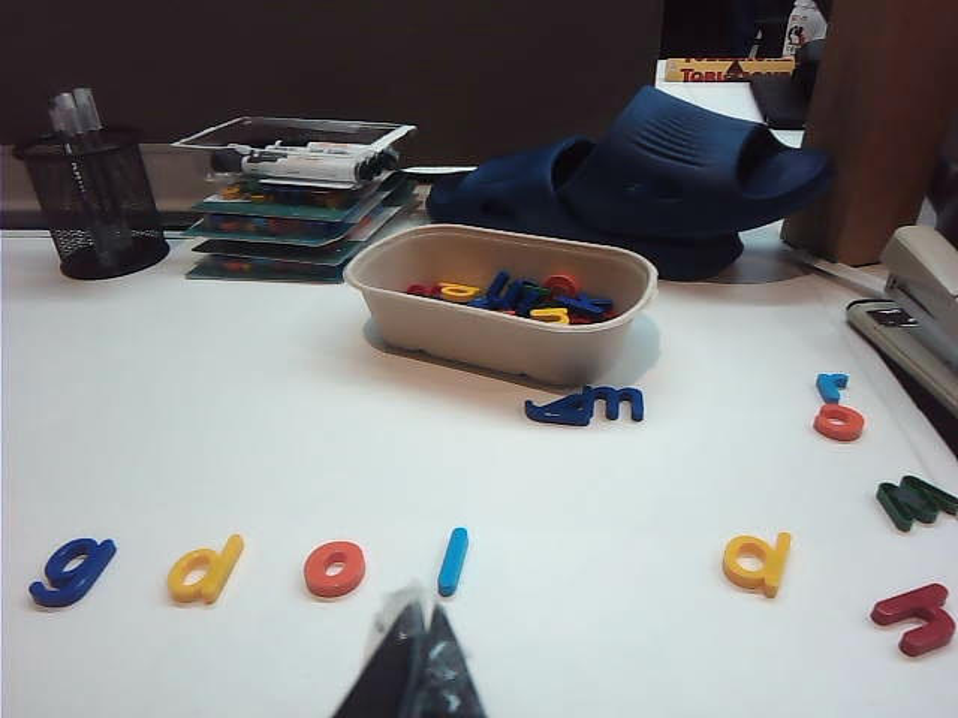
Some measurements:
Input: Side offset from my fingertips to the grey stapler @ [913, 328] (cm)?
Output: right by 25.4 centimetres
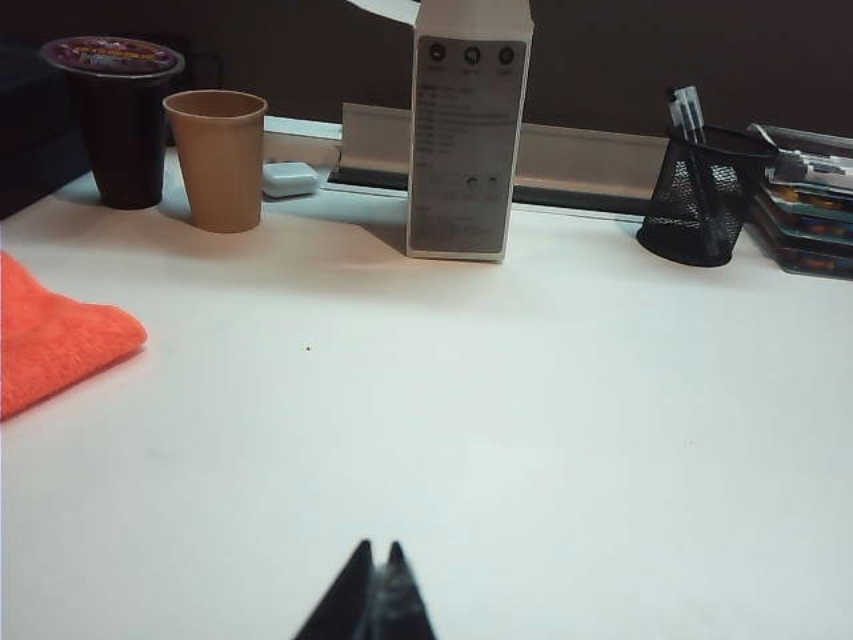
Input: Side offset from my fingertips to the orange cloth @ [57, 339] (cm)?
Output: left by 19.1 centimetres
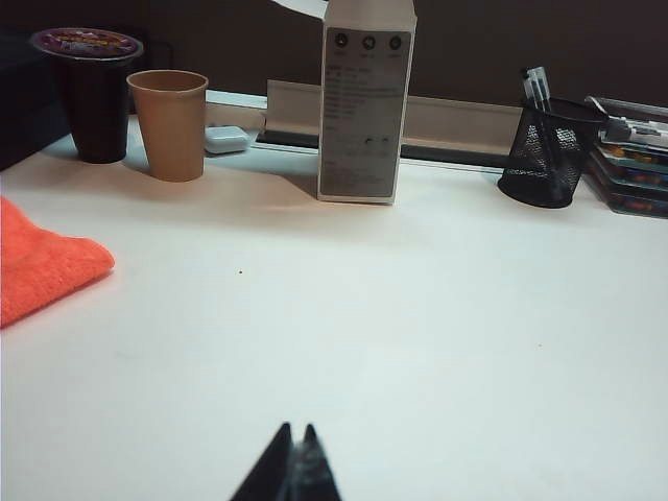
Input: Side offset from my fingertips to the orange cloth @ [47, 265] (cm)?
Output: left by 19.0 centimetres
